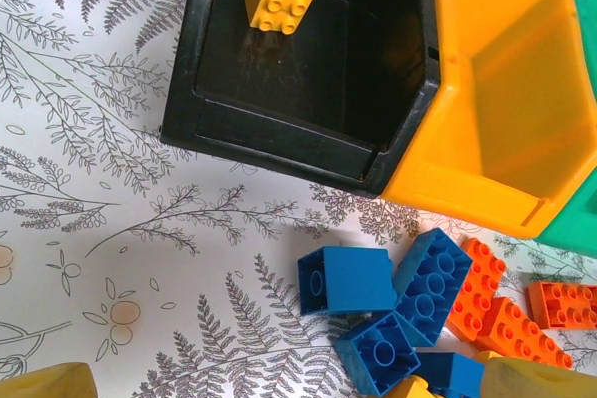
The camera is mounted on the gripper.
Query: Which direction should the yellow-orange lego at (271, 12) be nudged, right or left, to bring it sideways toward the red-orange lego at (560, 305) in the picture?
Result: right
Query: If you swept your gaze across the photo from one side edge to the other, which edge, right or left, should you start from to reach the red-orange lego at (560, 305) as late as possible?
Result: left
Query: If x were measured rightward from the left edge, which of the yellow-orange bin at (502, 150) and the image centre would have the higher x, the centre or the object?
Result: the object
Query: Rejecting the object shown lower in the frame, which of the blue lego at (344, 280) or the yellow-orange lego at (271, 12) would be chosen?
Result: the yellow-orange lego
